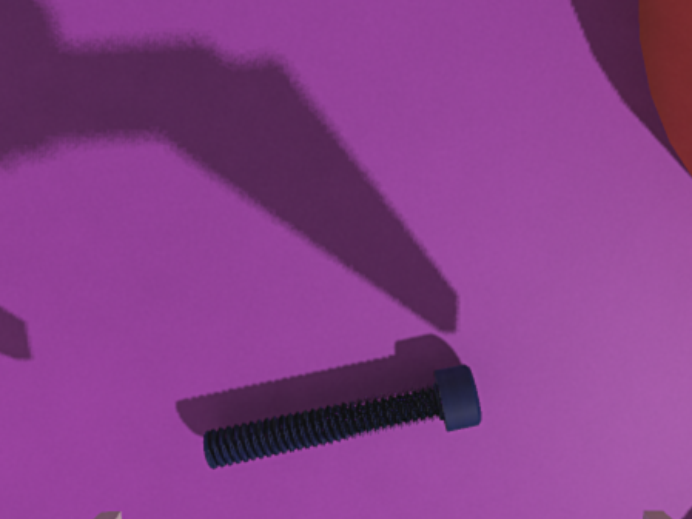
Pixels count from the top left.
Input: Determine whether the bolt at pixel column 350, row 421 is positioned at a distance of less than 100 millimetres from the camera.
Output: No.
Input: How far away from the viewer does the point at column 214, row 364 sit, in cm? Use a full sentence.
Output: The range from the camera to the point at column 214, row 364 is 13.9 centimetres.
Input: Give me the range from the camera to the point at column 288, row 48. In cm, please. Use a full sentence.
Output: Measured from the camera, the point at column 288, row 48 is 12.2 centimetres away.
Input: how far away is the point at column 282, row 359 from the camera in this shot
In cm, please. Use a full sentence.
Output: The estimated depth of the point at column 282, row 359 from the camera is 13.9 centimetres.
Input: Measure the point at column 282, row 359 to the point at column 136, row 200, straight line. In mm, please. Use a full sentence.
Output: Measured point to point, the point at column 282, row 359 and the point at column 136, row 200 are 41 millimetres apart.
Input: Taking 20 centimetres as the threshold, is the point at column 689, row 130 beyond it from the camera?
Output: No.
